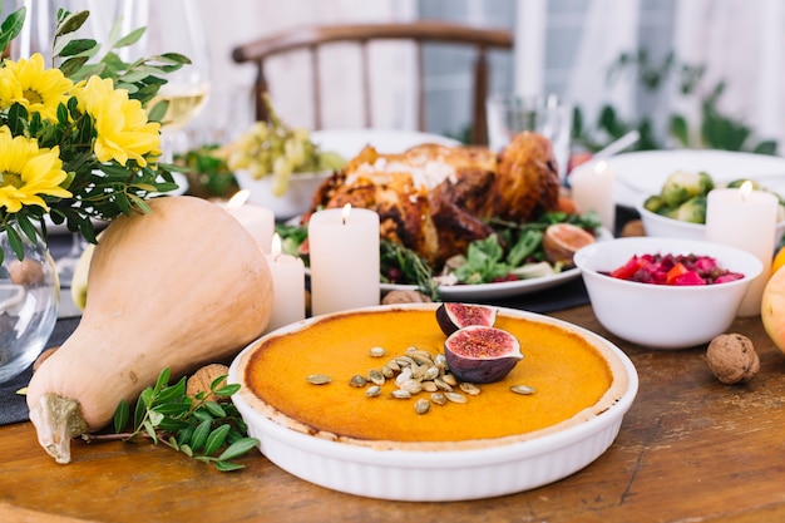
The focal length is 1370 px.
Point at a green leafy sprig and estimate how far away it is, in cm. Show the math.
Location: (187, 422)
Endpoints: (117, 408), (258, 442)
Apparent size = √((258 − 117)² + (442 − 408)²) = 145 px
Actual size ≈ 10.1 cm
Depth = focal length × actual size / apparent size = 1370 × 10.1 / 145 = 95.4 cm
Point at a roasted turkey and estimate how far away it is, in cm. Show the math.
Location: (447, 192)
Endpoints: (314, 202), (557, 182)
Apparent size = √((557 − 314)² + (202 − 182)²) = 244 px
Actual size ≈ 24.0 cm
Depth = focal length × actual size / apparent size = 1370 × 24.0 / 244 = 134.8 cm
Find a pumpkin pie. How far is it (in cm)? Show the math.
Location: (395, 420)
Endpoints: (237, 375), (625, 386)
Apparent size = √((625 − 237)² + (386 − 375)²) = 388 px
Actual size ≈ 27.4 cm
Depth = focal length × actual size / apparent size = 1370 × 27.4 / 388 = 96.7 cm
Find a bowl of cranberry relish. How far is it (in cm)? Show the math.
Location: (666, 287)
Endpoints: (586, 285), (746, 290)
Apparent size = √((746 − 586)² + (290 − 285)²) = 160 px
Actual size ≈ 13.0 cm
Depth = focal length × actual size / apparent size = 1370 × 13.0 / 160 = 111.3 cm
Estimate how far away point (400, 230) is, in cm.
129.2
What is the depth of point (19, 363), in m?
1.056
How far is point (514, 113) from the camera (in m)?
1.599
